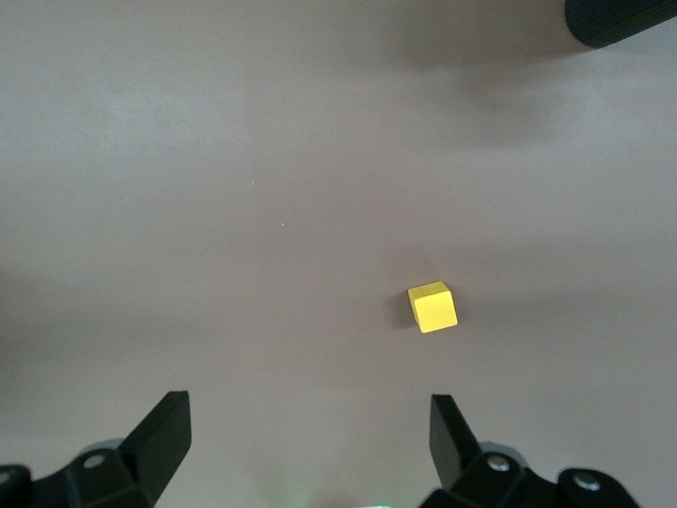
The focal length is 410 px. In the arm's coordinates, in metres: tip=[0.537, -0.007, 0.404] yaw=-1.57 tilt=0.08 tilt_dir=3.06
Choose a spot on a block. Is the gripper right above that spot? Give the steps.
Block: pixel (433, 307)
Going straight down, the gripper lands at: (332, 243)
Error right in the image ≈ 0.129 m
Error up in the image ≈ -0.077 m
Image right, in the arm's axes = (cos(yaw), sin(yaw)) = (cos(-1.57), sin(-1.57)) = (0.001, -1.000)
Image up, in the arm's axes = (-sin(yaw), cos(yaw)) = (1.000, 0.001)
Move = error right · image right + error up · image up = 0.129 · (0.001, -1.000) + (-0.077) · (1.000, 0.001) = (-0.077, -0.129) m
Goal = tip + move = (0.537, -0.007) + (-0.077, -0.129) = (0.460, -0.136) m
Distance to move = √((-0.077)² + (-0.129)²) = 0.150 m
Lined up (within 0.02 m)? 0.150 ≥ 0.02, so no
